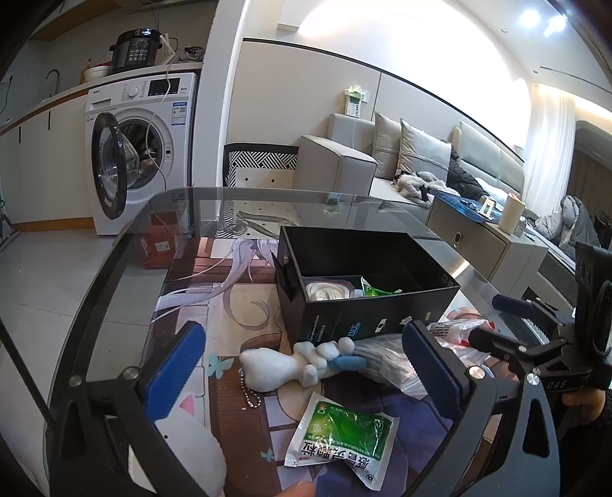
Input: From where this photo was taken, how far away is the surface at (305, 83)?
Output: Approximately 1.292 m
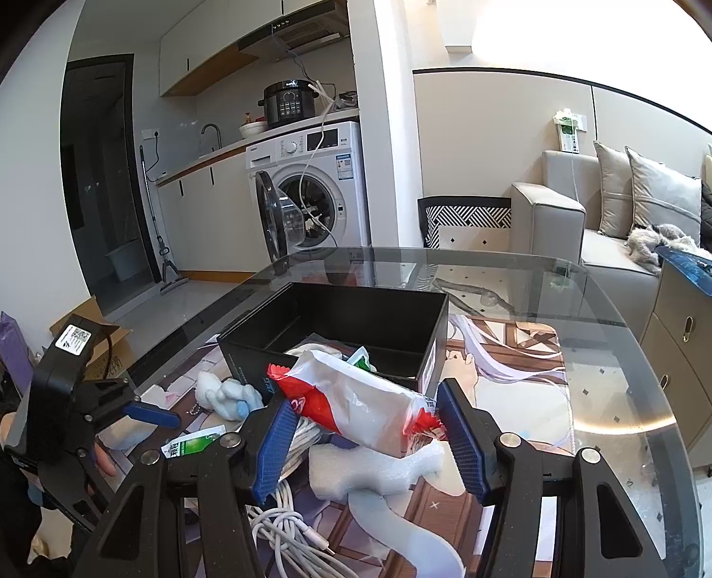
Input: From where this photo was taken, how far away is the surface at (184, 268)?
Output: Approximately 2.132 m
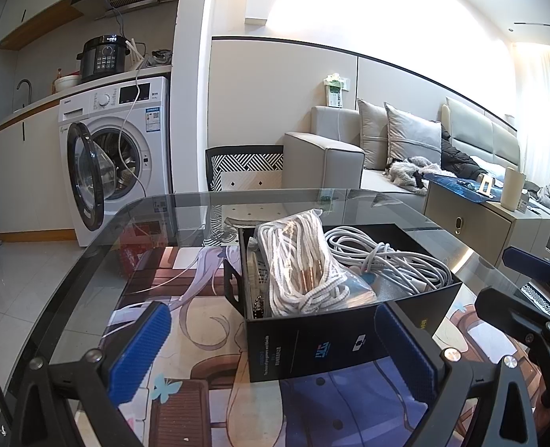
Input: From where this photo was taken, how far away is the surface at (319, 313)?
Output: Approximately 0.131 m
